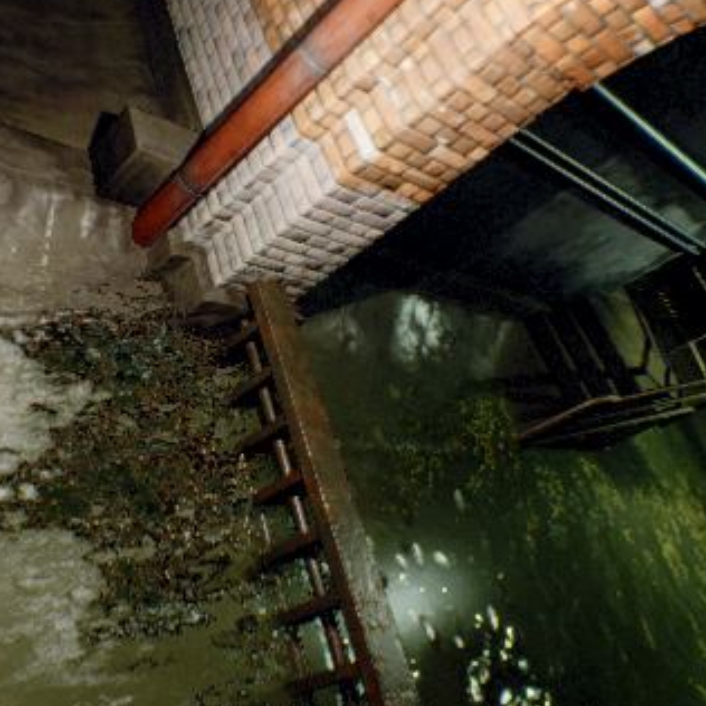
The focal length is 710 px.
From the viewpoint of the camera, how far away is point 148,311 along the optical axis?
13.5ft

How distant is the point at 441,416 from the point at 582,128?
2.53m

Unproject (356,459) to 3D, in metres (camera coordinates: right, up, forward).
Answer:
(-0.02, -0.73, 5.36)

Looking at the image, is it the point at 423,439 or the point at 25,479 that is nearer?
the point at 25,479

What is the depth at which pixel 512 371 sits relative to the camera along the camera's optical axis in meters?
7.40

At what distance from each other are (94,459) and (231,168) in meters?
1.70

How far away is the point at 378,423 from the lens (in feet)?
18.2

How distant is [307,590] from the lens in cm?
438

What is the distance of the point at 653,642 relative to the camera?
23.8ft

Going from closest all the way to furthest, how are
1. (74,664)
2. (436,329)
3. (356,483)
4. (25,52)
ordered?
(74,664)
(25,52)
(356,483)
(436,329)

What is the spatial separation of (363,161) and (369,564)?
198 centimetres

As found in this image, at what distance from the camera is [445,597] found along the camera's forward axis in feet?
17.6

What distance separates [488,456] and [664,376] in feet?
10.1

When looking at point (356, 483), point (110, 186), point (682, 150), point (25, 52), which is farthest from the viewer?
point (682, 150)

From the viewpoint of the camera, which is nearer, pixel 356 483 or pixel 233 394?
pixel 233 394

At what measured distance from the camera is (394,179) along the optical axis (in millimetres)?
3753

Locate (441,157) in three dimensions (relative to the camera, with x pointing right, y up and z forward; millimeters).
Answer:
(440, 1030, 3715)

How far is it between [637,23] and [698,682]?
612 centimetres

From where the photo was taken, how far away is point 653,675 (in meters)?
6.72

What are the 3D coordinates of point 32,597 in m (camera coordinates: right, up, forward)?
(-1.41, -1.06, 3.12)

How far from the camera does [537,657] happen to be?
583 centimetres

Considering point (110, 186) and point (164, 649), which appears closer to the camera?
point (164, 649)

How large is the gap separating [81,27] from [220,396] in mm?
2744
